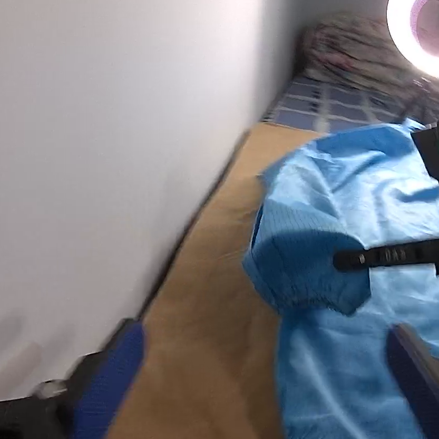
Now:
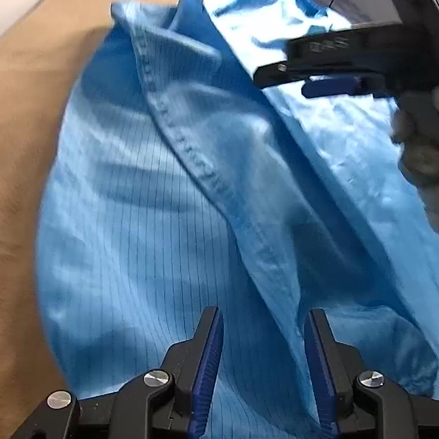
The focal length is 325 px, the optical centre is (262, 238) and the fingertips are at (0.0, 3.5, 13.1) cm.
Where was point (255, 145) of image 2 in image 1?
[392, 291]
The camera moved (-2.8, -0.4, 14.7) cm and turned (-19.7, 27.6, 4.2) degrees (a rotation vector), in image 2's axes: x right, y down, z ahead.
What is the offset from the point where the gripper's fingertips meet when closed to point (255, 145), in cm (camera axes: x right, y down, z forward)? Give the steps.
In image 1: (392, 291)
Lens distortion: too large to triangulate
Estimated depth ≈ 21.6 cm
Right of the camera ≈ -0.4 cm
Down from the camera ≈ -6.4 cm
From the fingertips = (right, down, depth) - fingertips = (-0.4, -6.4, 21.6) - (0.0, 3.5, 13.1) = (-0.4, -9.9, 8.5) cm
Between the fingers? no
